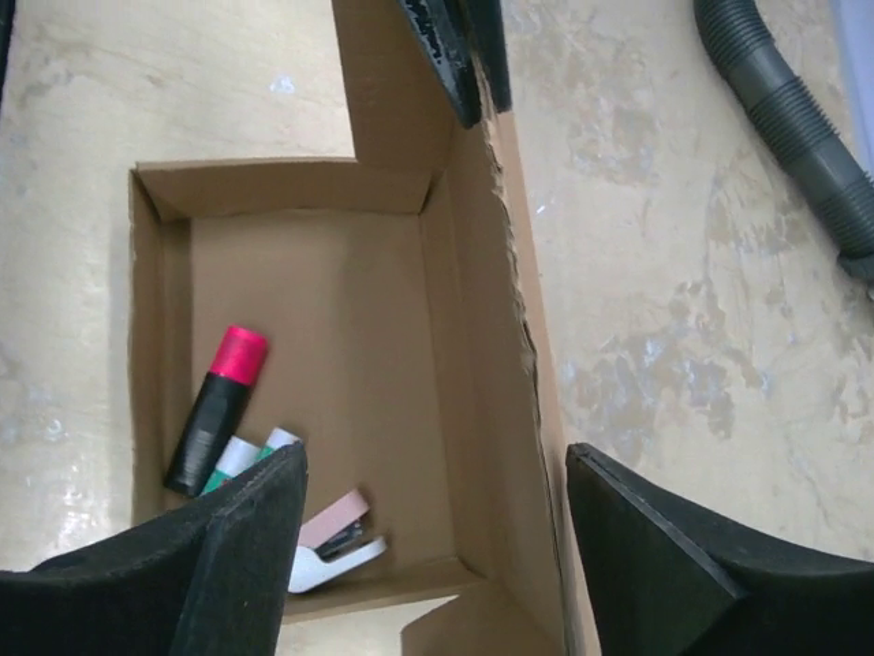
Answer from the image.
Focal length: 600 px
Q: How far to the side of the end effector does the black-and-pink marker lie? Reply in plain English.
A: The left-right offset of the black-and-pink marker with respect to the end effector is 0.130 metres to the left.
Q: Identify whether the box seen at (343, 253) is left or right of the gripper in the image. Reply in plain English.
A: In the photo, the box is found to the left of the gripper.
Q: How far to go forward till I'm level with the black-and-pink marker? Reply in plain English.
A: In the pointing direction, the distance still to close between the jaws and the black-and-pink marker is 0.149 metres.
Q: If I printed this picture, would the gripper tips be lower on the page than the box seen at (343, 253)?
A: Yes.
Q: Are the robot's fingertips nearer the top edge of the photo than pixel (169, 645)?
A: Yes.
